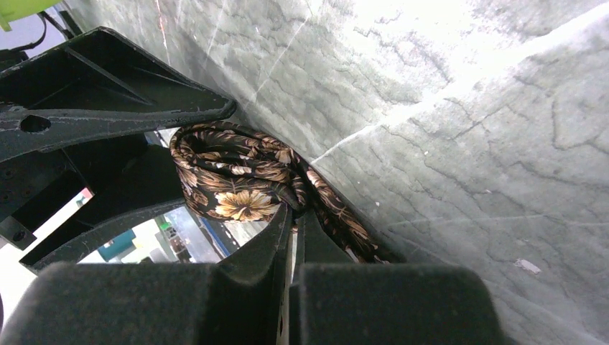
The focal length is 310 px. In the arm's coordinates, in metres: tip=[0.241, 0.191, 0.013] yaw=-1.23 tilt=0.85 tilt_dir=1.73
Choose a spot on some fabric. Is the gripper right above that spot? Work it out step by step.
Fabric: at (293, 211)
Going straight down, the gripper lands at: (309, 202)
Error right in the picture: about 0.008 m (as if seen from straight overhead; perspective puts the point's pixel left of the landing spot)
Error up in the picture: about 0.013 m (as if seen from straight overhead; perspective puts the point's pixel below the landing spot)
Picture right, in the arm's axes = (cos(yaw), sin(yaw)) = (cos(-1.23), sin(-1.23)) = (0.334, -0.942)
Picture up, in the arm's axes = (-sin(yaw), cos(yaw)) = (0.942, 0.334)
Move = error right * picture right + error up * picture up = 0.008 * (0.334, -0.942) + 0.013 * (0.942, 0.334) = (0.015, -0.003) m
Goal = tip + move = (0.241, 0.191) + (0.015, -0.003) = (0.256, 0.188) m
Length of the move = sqrt(0.015^2 + (-0.003)^2) = 0.015 m
Lined up (within 0.02 m)? 0.015 < 0.02, so yes
